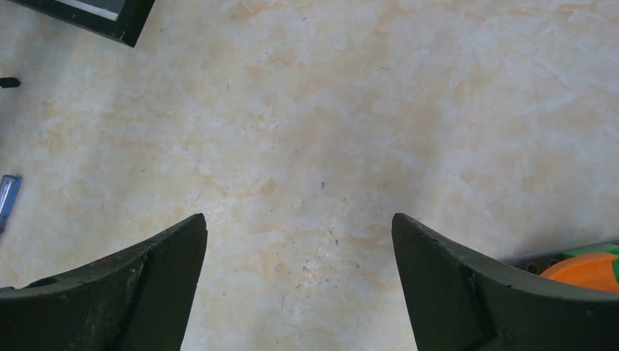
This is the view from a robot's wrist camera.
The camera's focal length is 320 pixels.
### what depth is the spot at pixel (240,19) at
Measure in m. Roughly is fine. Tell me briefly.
From the lens, the spot at pixel (240,19) is about 0.37m away.

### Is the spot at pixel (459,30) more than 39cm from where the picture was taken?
no

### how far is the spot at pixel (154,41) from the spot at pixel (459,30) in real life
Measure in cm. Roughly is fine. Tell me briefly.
Going straight from the spot at pixel (459,30) to the spot at pixel (154,41) covers 35cm.

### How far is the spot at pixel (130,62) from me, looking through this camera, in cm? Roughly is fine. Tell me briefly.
From where the picture was taken, the spot at pixel (130,62) is about 40cm away.

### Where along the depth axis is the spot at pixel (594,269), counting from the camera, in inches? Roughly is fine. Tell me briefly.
From where the picture was taken, the spot at pixel (594,269) is about 8in away.

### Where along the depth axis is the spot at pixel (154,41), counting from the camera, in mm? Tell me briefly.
The spot at pixel (154,41) appears at a camera distance of 398mm.

